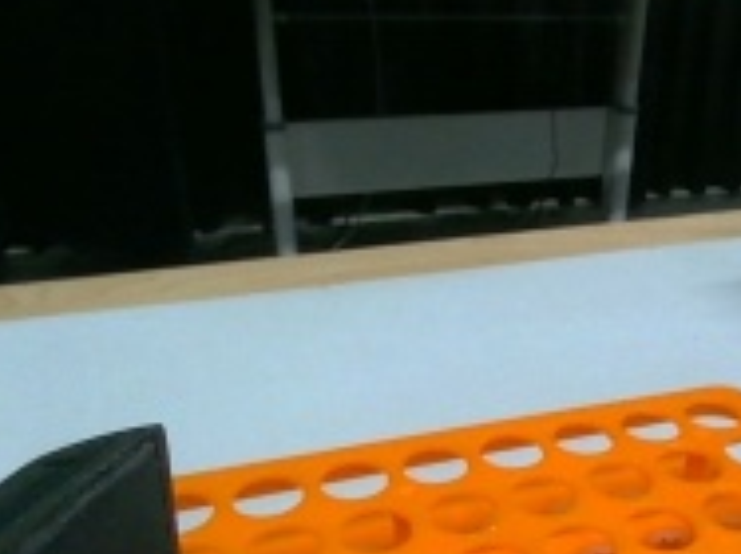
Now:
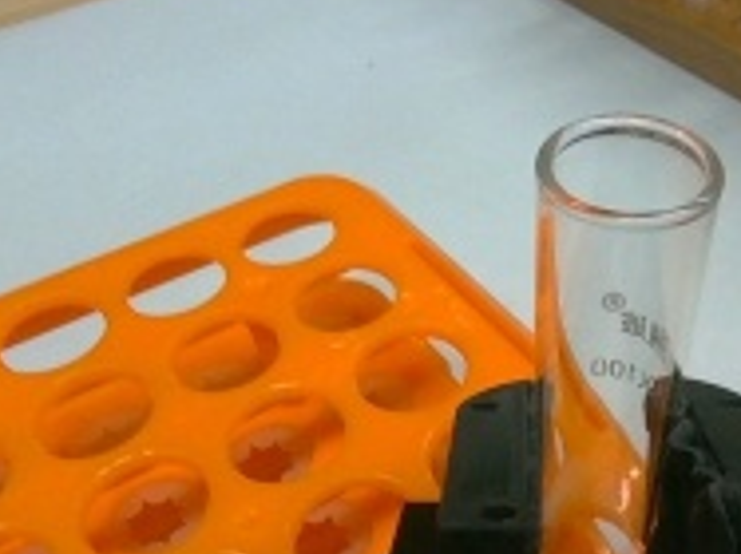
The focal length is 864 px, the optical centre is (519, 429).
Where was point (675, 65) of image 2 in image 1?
out of view
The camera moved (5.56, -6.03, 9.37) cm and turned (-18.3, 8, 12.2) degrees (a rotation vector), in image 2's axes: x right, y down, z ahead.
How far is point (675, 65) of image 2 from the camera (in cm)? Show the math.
Same point in image 1: out of view, so can't triangulate
Estimated depth ≈ 29.4 cm
